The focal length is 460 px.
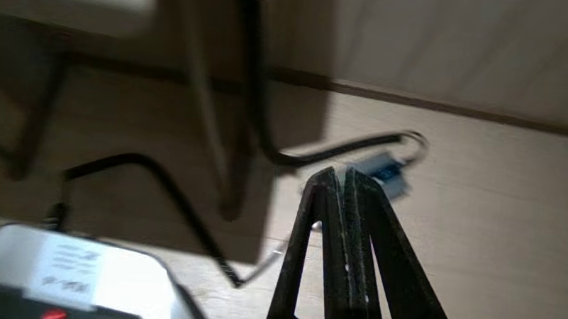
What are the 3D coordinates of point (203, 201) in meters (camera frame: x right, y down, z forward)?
(-0.173, 0.093, 1.008)

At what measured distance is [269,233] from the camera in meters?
0.989

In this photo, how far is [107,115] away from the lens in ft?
3.508

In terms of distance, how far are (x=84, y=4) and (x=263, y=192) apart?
73.4 centimetres

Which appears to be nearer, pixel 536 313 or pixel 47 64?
pixel 536 313

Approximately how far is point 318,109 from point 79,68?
0.567 meters

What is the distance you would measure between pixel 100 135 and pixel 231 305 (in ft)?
1.586

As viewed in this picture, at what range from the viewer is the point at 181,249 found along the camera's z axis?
975 mm

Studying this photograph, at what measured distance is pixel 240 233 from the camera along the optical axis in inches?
38.89

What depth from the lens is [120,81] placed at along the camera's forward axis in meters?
1.096

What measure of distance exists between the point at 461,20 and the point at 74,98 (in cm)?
84.5

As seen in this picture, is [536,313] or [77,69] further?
[77,69]

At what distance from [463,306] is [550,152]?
43.2 centimetres

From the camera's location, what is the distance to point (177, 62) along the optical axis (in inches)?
42.26

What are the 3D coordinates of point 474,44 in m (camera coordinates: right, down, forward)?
(0.363, -0.217, 0.865)

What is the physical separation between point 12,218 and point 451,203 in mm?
975

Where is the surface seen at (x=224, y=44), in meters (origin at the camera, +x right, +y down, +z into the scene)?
(-0.118, -0.233, 0.956)

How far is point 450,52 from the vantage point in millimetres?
903

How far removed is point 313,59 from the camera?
1.028 meters

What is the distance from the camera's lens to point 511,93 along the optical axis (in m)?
0.987
